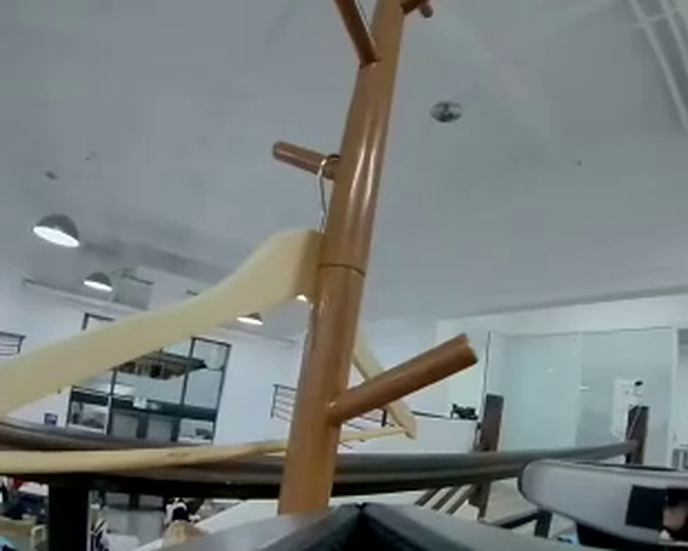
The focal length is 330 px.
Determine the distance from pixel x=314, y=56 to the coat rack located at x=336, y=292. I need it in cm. 267.0 cm
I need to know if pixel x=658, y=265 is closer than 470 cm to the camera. Yep
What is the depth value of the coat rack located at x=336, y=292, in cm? 20.2 cm
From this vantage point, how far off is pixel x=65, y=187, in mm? 3447 mm
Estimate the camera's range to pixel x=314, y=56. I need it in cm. 231.6 cm
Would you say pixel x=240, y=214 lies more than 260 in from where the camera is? Nope
